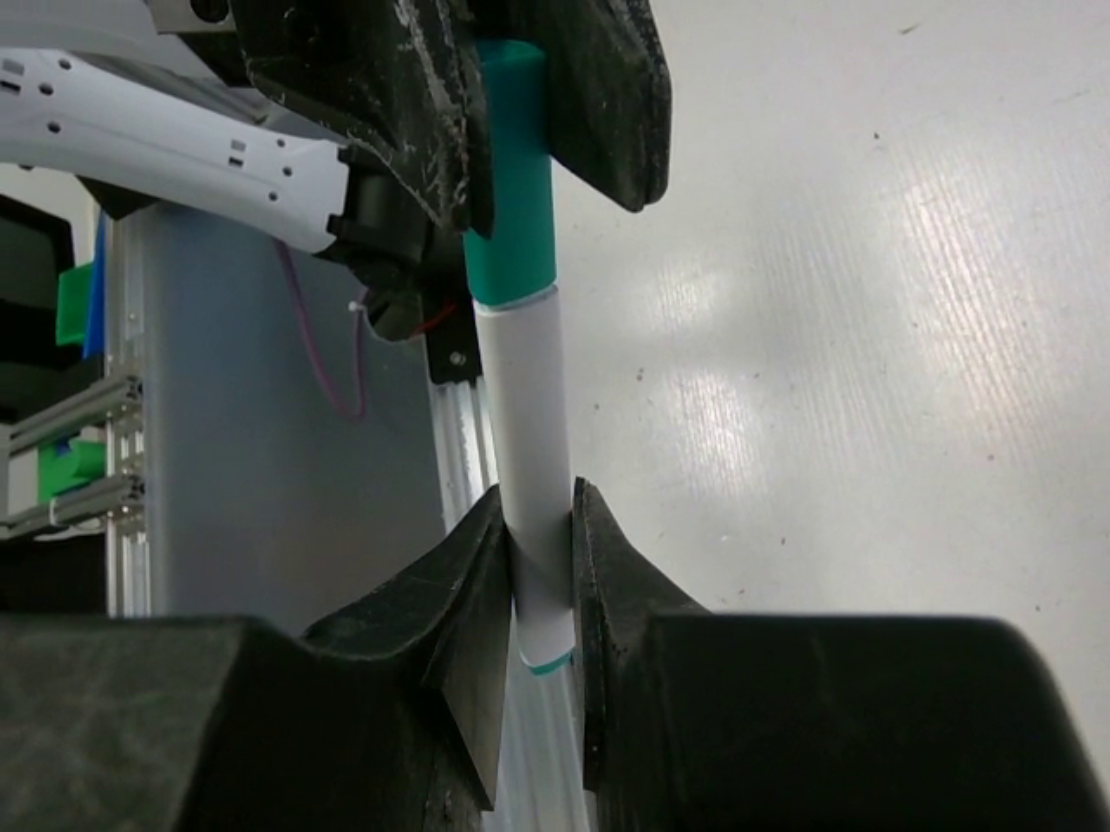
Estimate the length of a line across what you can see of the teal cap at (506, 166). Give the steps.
True span ≈ 3.2 cm
Opposite edges: (501, 41), (512, 303)
Span in the image = √((512 - 501)² + (303 - 41)²) = 262 px
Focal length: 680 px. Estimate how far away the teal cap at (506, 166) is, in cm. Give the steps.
Depth = focal length × true span / span in the image = 680 × 3.2 / 262 = 8.3 cm
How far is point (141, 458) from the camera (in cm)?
77.9
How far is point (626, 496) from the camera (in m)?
0.487
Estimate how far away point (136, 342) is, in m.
0.819
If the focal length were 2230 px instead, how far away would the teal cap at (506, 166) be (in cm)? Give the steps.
Depth = focal length × true span / span in the image = 2230 × 3.2 / 262 = 27.2 cm
